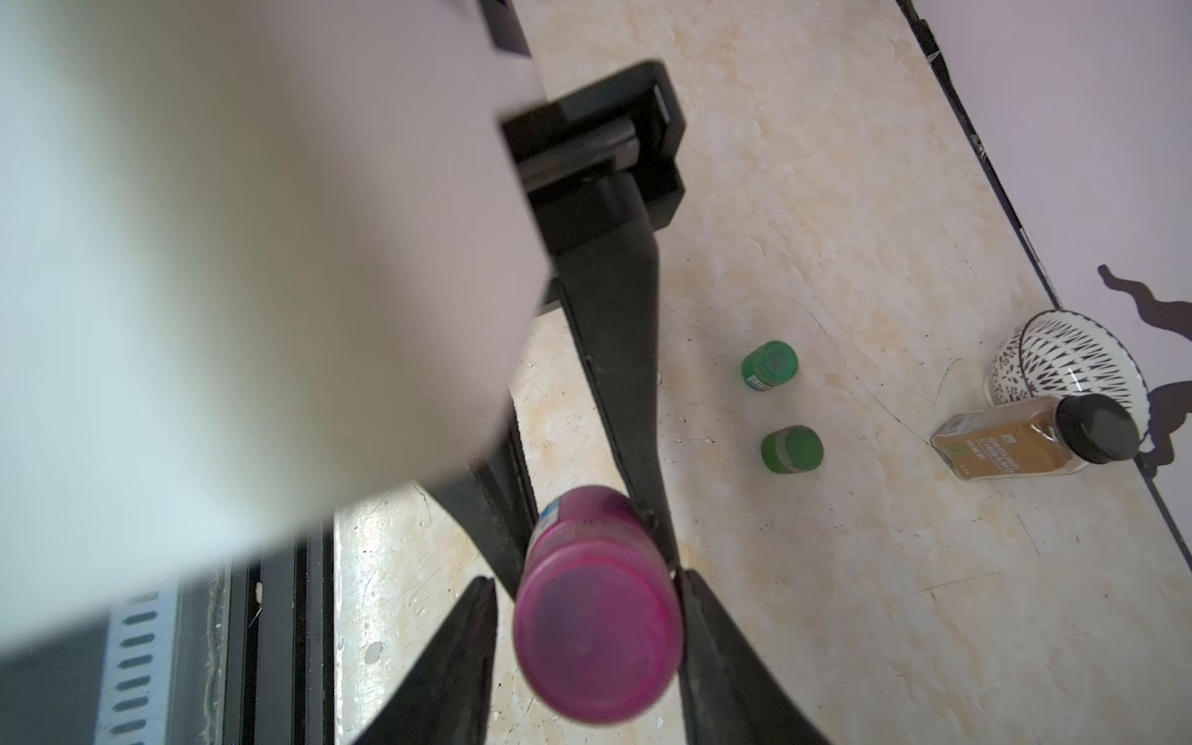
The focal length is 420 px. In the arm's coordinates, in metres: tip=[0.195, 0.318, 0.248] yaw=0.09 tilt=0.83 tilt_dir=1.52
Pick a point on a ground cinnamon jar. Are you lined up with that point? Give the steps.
Ground cinnamon jar: at (1006, 445)
Where the gripper would land, going straight down: (584, 597)
Gap right in the picture ~ 0.349 m
Gap up in the picture ~ 0.069 m
Picture right, in the arm's axes = (cos(yaw), sin(yaw)) = (cos(0.09), sin(0.09)) = (0.996, 0.090)
Picture up, in the arm's axes = (-sin(yaw), cos(yaw)) = (-0.090, 0.996)
Move = gap right * picture right + gap up * picture up = 0.349 * (0.996, 0.090) + 0.069 * (-0.090, 0.996) = (0.341, 0.100) m
New position = tip + move = (0.195, 0.318) + (0.341, 0.100) = (0.536, 0.418) m
Length of the move = sqrt(0.341**2 + 0.100**2) = 0.355 m
Lined up (within 0.02 m)? 0.355 >= 0.02, so no
